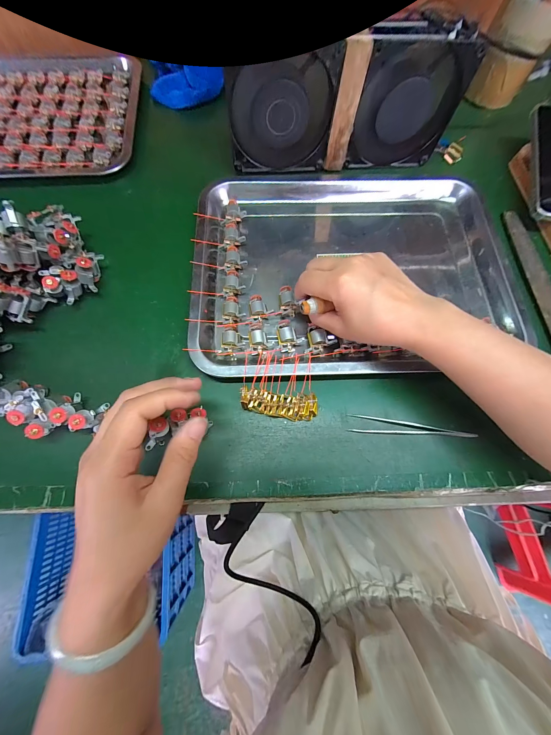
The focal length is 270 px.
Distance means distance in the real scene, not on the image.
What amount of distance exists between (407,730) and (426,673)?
0.098 ft

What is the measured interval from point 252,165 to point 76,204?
0.731 feet

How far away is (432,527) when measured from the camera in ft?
1.264

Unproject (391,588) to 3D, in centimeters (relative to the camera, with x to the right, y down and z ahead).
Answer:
(12.8, 24.3, 29.6)

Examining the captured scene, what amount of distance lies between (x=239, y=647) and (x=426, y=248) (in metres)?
0.568

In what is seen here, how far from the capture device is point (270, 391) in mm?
255

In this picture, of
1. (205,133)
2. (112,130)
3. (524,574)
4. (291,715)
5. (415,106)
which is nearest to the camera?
(291,715)

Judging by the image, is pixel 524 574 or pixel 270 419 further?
pixel 524 574

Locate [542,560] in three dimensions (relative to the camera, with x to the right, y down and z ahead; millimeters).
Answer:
(736, 531, 739)

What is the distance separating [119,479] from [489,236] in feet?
1.436

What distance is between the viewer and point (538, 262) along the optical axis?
0.316 m

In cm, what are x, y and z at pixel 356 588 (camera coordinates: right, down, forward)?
(9.1, 25.0, 30.4)

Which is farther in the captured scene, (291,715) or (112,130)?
(112,130)

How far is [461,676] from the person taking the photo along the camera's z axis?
161mm

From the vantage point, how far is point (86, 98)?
396 mm

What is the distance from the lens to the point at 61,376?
26.9 centimetres

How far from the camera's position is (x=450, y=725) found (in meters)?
0.144

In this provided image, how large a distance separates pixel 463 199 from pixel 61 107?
1.870ft

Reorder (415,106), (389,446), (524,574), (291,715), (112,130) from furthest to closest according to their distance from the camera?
(524,574) > (112,130) > (415,106) > (389,446) > (291,715)

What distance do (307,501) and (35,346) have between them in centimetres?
32.6

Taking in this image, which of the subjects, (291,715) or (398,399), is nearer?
(291,715)

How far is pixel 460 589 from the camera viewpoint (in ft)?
1.004

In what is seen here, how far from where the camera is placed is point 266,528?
0.427 m
